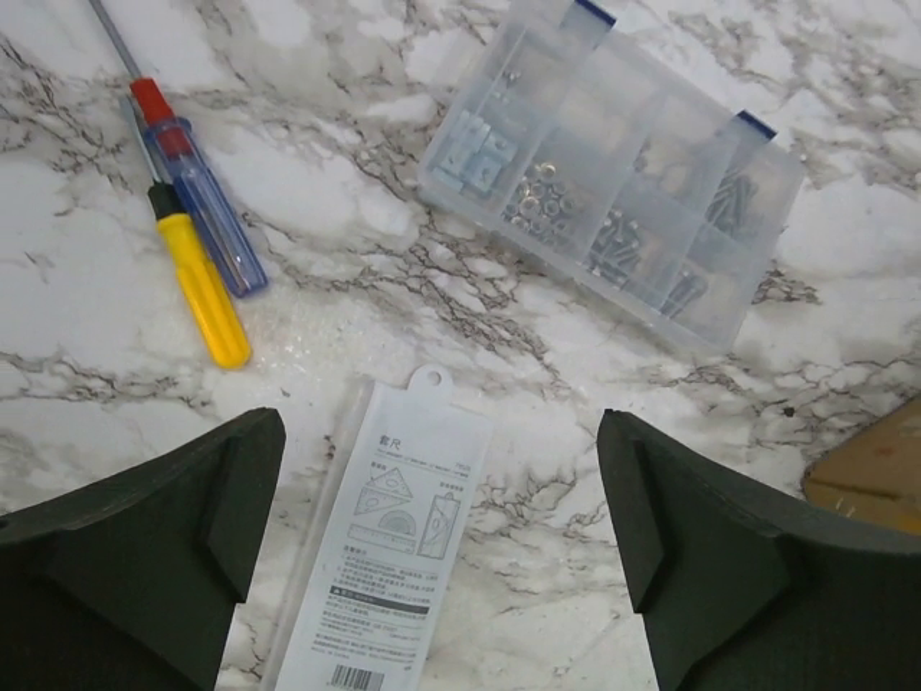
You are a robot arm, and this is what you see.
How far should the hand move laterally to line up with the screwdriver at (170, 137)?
142 millimetres left
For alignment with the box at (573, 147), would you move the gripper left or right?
right
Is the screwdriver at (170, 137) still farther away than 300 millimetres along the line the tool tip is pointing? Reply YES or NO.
NO
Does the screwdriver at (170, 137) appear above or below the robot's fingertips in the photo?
above
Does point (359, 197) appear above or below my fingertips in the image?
above
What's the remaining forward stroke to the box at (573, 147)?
about 231 millimetres
